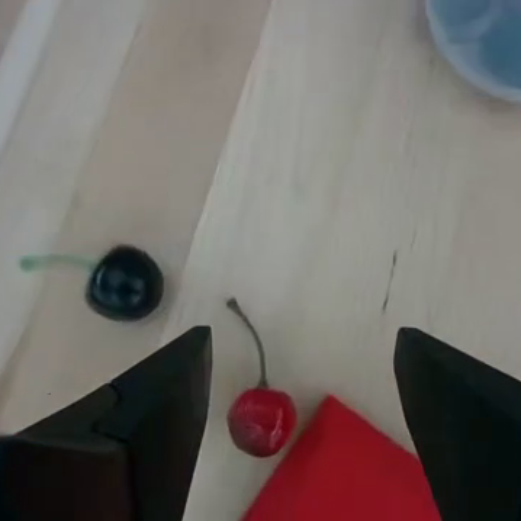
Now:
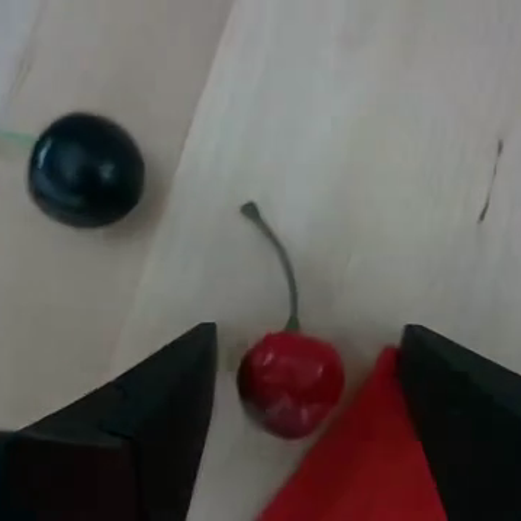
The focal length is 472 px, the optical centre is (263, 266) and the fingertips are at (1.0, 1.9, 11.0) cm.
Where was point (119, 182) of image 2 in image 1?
[146, 292]
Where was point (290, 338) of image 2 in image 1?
[261, 392]
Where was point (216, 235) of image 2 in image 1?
[210, 321]
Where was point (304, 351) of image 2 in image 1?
[270, 400]
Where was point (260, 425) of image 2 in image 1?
[242, 449]
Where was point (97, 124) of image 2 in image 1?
[134, 255]
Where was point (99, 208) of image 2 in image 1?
[132, 309]
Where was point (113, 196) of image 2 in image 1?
[142, 301]
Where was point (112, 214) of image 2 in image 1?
[141, 312]
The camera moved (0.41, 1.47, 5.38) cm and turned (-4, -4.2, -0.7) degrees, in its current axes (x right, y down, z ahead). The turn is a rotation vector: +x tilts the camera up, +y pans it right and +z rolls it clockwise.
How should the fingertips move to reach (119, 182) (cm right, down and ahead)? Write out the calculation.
Match in image 1: (146, 292)
Lens distortion: small
With the camera's turn undone = (146, 292) rotated by (4, 4.2, 0.7) degrees = (182, 258)
Shift in y = 258 - 182 = 76 px
Pixels from centre = 258 - 266 = -8 px
Depth = (focal length · move down - pixels from centre · move ahead) / shift = (472 · 1.47 - (-8) · 5.38) / 76 = (693.84 - (-43.04)) / 76 = 736.88 / 76 = 9.7 cm
Right of the camera = (x - centre x) · depth / focal length = (119 - 263) · 9.7 / 472 = -3.0 cm
Down from the camera = (y - centre y) · depth / focal length = (182 - 266) · 9.7 / 472 = -1.7 cm
Offset = (right, down, depth) - fingertips = (-3.0, -1.7, 9.7) - (1.0, 1.9, 11.0) = (-4.0, -3.6, -1.3) cm
Between the fingers? no
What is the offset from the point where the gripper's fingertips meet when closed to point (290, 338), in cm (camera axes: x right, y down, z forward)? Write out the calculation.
Match in image 1: (261, 392)
Lens distortion: small
With the camera's turn undone = (261, 392) rotated by (4, 4.2, 0.7) degrees = (294, 358)
Shift in y = 358 - 338 = 20 px
Pixels from centre = 358 - 266 = 92 px
Depth = (focal length · move down - pixels from centre · move ahead) / shift = (472 · 1.47 - 92 · 5.38) / 20 = (693.84 - 494.96) / 20 = 198.88 / 20 = 9.9 cm
Right of the camera = (x - centre x) · depth / focal length = (290 - 263) · 9.9 / 472 = 0.6 cm
Down from the camera = (y - centre y) · depth / focal length = (338 - 266) · 9.9 / 472 = 1.5 cm
Offset = (right, down, depth) - fingertips = (0.6, 1.5, 9.9) - (1.0, 1.9, 11.0) = (-0.4, -0.4, -1.1) cm
Between the fingers? yes
